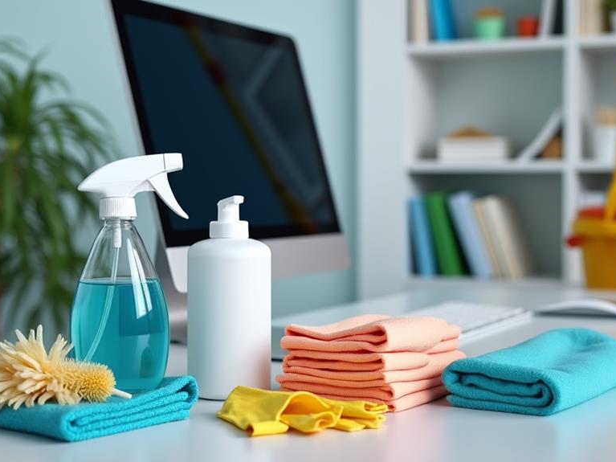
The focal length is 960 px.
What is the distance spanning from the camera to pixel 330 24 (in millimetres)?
3486

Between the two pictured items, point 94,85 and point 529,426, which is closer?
point 529,426

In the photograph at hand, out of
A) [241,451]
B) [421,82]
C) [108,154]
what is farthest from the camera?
[421,82]

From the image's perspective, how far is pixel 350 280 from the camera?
3548 millimetres

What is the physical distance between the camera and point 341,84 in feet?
11.5

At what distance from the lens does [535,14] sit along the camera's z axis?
3.39m

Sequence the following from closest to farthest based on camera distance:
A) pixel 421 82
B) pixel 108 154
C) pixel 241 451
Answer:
pixel 241 451 < pixel 108 154 < pixel 421 82

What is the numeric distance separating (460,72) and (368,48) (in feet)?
1.23

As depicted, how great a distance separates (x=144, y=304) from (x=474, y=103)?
9.37 feet

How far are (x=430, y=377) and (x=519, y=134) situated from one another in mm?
2659

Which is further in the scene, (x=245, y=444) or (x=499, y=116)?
(x=499, y=116)

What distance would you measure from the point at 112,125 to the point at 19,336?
94.7 inches

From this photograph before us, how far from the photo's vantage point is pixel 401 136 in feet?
11.0

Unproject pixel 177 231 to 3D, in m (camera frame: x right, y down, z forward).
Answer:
(-0.16, 0.00, 1.20)

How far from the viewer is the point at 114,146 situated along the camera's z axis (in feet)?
9.64

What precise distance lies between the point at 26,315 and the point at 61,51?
2.76 feet

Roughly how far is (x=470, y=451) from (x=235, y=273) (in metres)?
0.25

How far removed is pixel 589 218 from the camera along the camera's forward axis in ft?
7.36

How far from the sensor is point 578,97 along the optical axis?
3125 millimetres

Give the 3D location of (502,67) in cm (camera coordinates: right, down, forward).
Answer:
(69, -58, 344)

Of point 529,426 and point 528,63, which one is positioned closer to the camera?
point 529,426

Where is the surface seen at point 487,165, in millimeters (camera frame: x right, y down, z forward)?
(597, -220, 3222)

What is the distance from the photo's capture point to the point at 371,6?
133 inches
